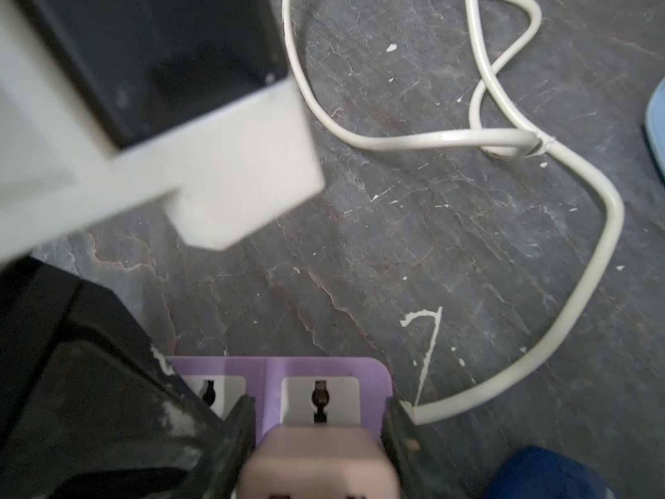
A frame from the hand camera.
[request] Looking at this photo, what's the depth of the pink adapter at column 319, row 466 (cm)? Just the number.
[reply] 6.9
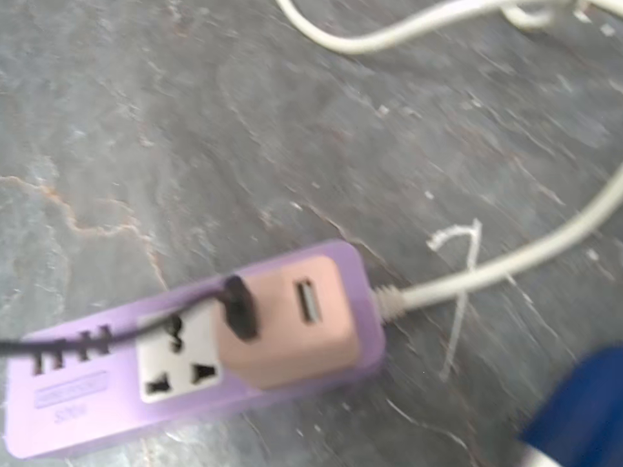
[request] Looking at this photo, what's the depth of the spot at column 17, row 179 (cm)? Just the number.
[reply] 25.7
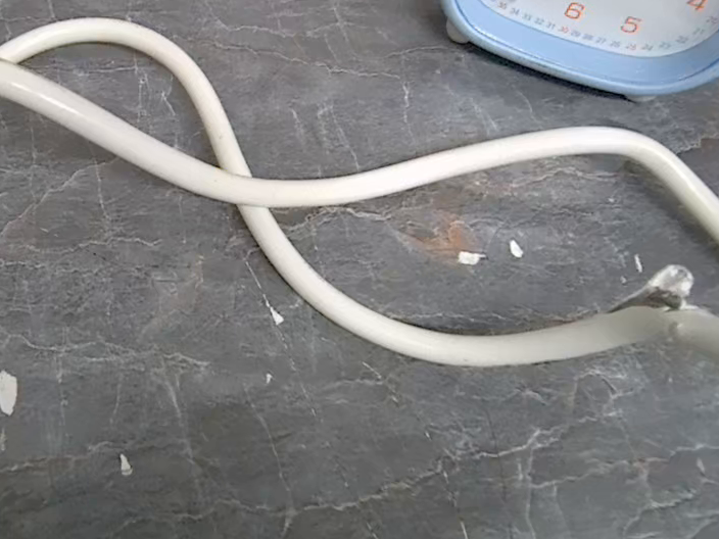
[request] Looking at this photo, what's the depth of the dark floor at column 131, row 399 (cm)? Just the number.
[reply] 16.0
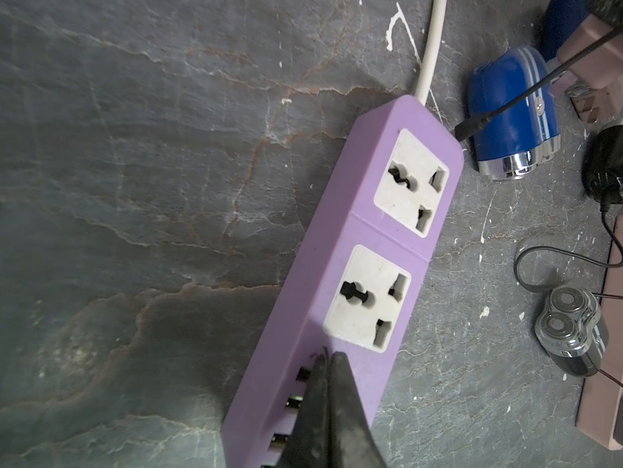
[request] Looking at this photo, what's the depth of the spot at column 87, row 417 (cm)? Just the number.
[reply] 9.9
